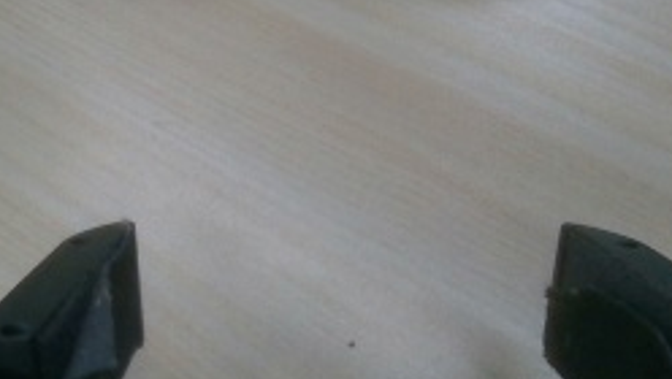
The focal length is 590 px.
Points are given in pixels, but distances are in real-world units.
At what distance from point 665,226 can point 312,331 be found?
8.3cm

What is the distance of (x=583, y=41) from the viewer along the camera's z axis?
16.4 centimetres

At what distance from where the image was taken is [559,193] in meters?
0.14

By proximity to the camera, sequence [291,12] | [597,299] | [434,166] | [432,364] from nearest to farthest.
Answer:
[597,299]
[432,364]
[434,166]
[291,12]

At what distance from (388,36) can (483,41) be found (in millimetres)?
25

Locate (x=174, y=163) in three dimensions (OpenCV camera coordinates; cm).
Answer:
(-4.0, -0.6, 14.3)

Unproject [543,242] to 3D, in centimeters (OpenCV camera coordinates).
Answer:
(4.6, 1.2, 13.6)

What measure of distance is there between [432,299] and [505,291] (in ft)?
0.05

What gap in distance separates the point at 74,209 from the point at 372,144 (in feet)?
0.24

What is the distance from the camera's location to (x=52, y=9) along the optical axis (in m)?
0.17

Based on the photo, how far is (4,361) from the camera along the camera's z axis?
60 millimetres

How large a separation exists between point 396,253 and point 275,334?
0.03m

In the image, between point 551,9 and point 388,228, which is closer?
point 388,228

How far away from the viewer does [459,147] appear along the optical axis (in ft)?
0.48

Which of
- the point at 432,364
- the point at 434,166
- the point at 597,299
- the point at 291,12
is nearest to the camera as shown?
the point at 597,299

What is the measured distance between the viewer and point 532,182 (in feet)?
0.47

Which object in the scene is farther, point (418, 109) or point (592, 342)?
point (418, 109)

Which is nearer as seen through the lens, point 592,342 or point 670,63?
point 592,342

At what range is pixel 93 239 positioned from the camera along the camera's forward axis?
0.09 m

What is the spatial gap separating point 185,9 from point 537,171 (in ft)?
0.34

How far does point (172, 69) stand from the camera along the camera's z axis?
157 mm

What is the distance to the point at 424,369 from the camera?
0.396ft

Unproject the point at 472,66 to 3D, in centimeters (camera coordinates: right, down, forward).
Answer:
(3.5, -3.2, 16.0)
